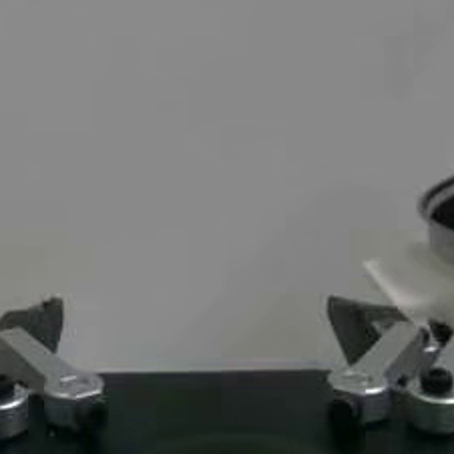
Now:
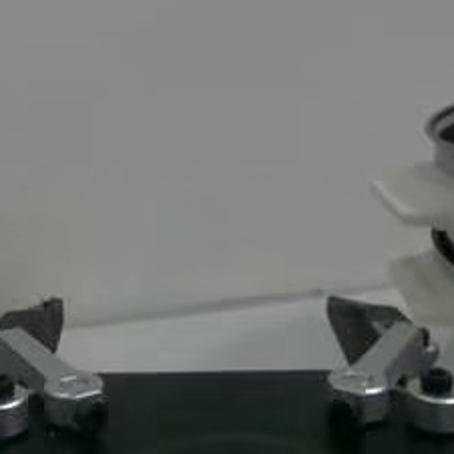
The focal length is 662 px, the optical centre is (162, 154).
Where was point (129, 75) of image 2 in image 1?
[114, 145]
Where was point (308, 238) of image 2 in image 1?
[301, 311]
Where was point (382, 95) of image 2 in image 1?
[373, 164]
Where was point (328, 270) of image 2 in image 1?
[322, 345]
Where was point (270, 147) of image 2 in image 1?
[259, 218]
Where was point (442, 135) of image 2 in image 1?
[436, 216]
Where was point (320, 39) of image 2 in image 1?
[308, 107]
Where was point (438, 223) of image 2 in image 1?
[434, 315]
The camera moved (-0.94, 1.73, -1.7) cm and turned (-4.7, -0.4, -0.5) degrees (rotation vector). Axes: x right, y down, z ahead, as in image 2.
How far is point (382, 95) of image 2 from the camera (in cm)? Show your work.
Same point in image 1: (373, 164)
Lens distortion: small
With the camera's turn undone = (373, 164) rotated by (4.7, 0.4, 0.5) degrees = (379, 111)
Disparity in y = 111 - 95 = 16 px
Pixels from centre = 111 - 154 = -43 px
Depth = (focal length * move down - pixels from centre * move ahead) / disparity = (662 * 1.73 - (-43) * (-1.7)) / 16 = (1145.26 - 73.1) / 16 = 1072.16 / 16 = 67.0 cm
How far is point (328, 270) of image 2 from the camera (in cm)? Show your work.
Same point in image 1: (322, 345)
Lens distortion: small
With the camera's turn undone = (322, 345) rotated by (4.7, 0.4, 0.5) degrees = (322, 289)
Disparity in y = 289 - 270 = 19 px
Pixels from centre = 289 - 154 = 135 px
Depth = (focal length * move down - pixels from centre * move ahead) / disparity = (662 * 1.73 - 135 * (-1.7)) / 19 = (1145.26 - (-229.5)) / 19 = 1374.76 / 19 = 72.4 cm
